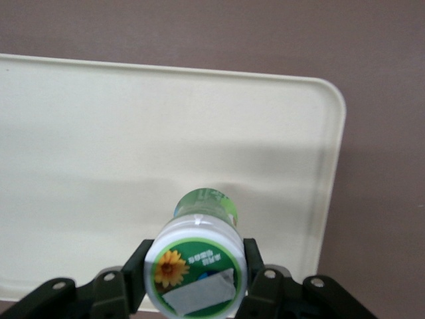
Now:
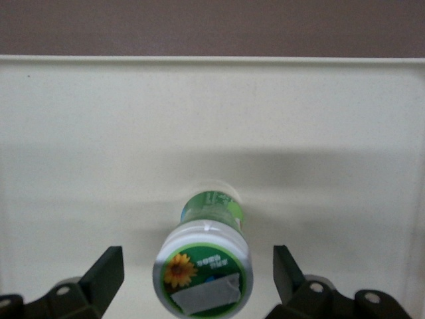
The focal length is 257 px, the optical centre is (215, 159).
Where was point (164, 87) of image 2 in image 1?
[119, 86]
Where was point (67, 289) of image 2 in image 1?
on the gripper
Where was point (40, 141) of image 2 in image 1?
[17, 124]
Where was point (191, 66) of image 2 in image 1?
[141, 70]
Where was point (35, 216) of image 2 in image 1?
[12, 185]
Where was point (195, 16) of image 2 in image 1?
[146, 31]
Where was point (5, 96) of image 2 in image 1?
out of view
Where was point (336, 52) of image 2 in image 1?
[256, 67]
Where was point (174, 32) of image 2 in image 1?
[128, 42]
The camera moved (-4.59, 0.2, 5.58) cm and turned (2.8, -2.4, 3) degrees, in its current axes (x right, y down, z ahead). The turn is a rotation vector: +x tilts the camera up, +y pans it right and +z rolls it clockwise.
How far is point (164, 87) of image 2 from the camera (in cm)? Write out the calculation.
Match in image 1: (119, 86)
Lens distortion: small
Corrected for the turn = (119, 86) rotated by (-2.8, 2.4, -3) degrees = (129, 105)
Parallax in x = 129 - 164 = -35 px
Pixels from centre = 129 - 215 = -86 px
Depth = (focal length * move right - pixels from centre * move ahead) / parallax = (257 * (-4.59) - (-86) * 5.58) / (-35) = (-1179.63 - (-479.88)) / (-35) = -699.75 / (-35) = 20.0 cm
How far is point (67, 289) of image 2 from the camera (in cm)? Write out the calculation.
Match in image 1: it moves with the camera, so can't triangulate
Depth by eye ≈ 9.6 cm
